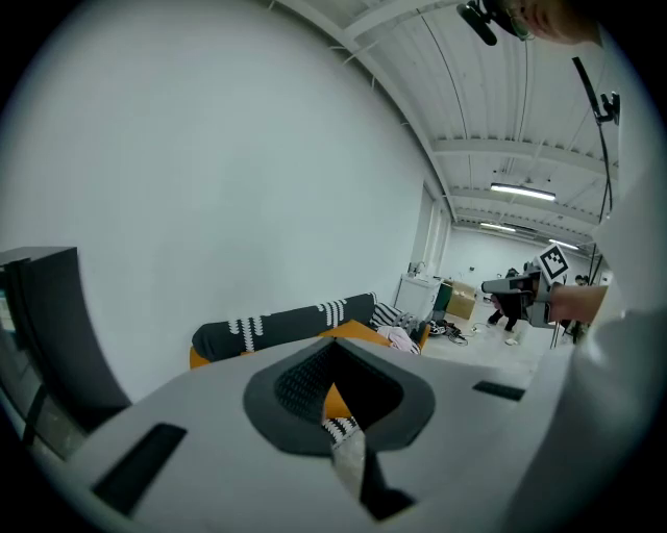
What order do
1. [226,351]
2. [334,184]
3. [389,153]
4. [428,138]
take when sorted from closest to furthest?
1. [226,351]
2. [334,184]
3. [389,153]
4. [428,138]

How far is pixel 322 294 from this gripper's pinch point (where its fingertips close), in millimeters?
1080

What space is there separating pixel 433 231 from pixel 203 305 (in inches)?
183.54

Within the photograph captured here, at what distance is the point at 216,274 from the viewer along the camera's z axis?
64.7cm

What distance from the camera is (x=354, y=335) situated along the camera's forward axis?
1.061 meters

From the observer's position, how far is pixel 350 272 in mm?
1348

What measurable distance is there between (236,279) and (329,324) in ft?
2.424

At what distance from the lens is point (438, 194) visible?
122.05 inches

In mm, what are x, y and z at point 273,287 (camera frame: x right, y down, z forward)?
(-341, 143, 880)

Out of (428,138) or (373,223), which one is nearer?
(373,223)

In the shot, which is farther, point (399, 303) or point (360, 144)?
point (399, 303)

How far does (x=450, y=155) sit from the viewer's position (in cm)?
196.6

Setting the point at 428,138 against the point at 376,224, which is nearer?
the point at 376,224

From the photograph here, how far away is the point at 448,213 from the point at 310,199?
5665 millimetres

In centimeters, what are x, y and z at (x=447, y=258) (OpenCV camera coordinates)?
(474.2, -19.4, 562.6)

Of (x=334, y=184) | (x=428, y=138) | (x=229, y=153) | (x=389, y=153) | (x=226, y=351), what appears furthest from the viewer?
(x=428, y=138)

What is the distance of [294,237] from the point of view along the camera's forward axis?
904 millimetres

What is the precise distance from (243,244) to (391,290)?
76.43 inches

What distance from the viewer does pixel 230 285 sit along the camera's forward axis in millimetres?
707

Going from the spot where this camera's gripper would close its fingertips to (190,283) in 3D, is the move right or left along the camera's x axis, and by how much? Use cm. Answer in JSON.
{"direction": "left", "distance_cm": 64.6}

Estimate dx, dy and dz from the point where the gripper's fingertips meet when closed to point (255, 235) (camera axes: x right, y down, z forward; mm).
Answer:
(-394, -194, 637)

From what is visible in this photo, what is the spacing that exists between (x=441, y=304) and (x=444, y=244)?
2.763 m

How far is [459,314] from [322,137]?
13.491ft

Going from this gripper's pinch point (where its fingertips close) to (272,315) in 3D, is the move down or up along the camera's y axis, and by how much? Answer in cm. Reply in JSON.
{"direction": "down", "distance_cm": 26.7}

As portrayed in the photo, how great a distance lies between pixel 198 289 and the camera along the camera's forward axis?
59.6 centimetres

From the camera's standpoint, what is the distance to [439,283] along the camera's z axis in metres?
2.363

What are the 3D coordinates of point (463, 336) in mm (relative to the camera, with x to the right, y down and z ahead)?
(2198, 1235, 2048)
